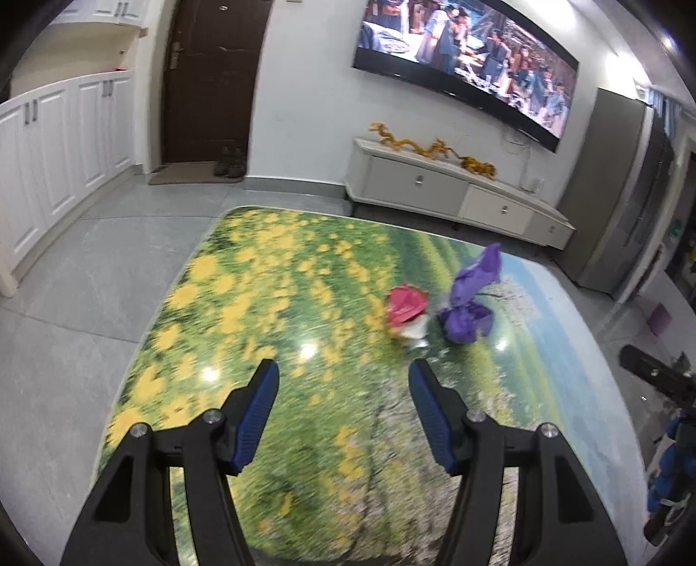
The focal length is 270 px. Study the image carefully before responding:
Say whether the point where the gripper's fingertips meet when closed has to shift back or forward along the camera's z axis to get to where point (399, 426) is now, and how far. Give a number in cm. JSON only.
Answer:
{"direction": "forward", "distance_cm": 3.6}

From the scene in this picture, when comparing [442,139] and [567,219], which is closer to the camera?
[442,139]

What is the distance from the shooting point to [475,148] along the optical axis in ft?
4.56

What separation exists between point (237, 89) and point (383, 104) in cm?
116.3

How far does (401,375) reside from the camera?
0.653 ft

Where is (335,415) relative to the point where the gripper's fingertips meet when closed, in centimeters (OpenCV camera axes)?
(-0.6, 4.7, 3.6)

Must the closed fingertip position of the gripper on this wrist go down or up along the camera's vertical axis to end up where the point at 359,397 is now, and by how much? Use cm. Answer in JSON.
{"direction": "down", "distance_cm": 3.9}

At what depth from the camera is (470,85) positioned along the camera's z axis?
3.463ft

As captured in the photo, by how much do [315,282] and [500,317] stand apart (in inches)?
8.50

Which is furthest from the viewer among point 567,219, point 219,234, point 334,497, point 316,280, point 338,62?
point 567,219

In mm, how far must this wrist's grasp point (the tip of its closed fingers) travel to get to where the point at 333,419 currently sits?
60

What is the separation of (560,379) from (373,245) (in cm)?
28.6

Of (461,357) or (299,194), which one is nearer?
(461,357)

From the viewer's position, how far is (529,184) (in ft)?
5.15

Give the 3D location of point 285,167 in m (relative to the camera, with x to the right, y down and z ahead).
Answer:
(-0.352, -0.749, 1.448)

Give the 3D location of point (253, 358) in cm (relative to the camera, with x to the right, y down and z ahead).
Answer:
(-6.8, 4.9, 18.6)

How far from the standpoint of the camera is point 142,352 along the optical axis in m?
0.16

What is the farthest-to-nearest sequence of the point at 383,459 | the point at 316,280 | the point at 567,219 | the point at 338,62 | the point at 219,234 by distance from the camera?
the point at 567,219, the point at 338,62, the point at 219,234, the point at 316,280, the point at 383,459

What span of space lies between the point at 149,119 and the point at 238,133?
0.79 m

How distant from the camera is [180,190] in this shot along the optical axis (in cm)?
140.2

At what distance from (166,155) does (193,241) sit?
4.824 ft

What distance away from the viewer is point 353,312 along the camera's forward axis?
0.24 meters

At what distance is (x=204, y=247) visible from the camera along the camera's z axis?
27.2cm

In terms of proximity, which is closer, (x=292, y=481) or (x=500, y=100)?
(x=292, y=481)

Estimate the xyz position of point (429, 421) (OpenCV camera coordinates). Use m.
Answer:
(0.031, 0.047, 0.086)

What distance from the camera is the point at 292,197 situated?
59.24 inches

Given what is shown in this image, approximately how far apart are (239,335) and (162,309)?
3.21 inches
